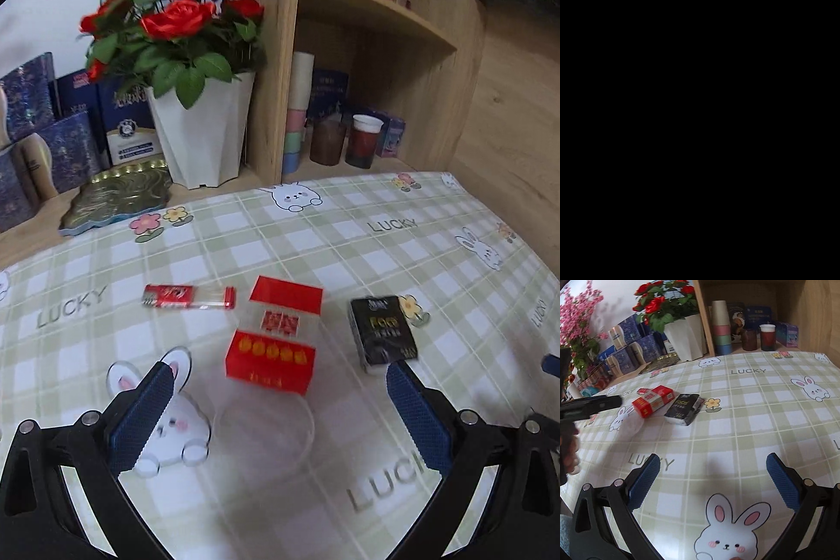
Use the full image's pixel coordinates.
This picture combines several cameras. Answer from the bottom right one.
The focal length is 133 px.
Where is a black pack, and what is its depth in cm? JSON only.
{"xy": [683, 409], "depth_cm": 23.0}
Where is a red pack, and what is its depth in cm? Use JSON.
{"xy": [652, 402], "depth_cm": 25.3}
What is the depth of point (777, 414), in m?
0.207
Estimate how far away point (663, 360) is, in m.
0.637
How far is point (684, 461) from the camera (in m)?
0.179
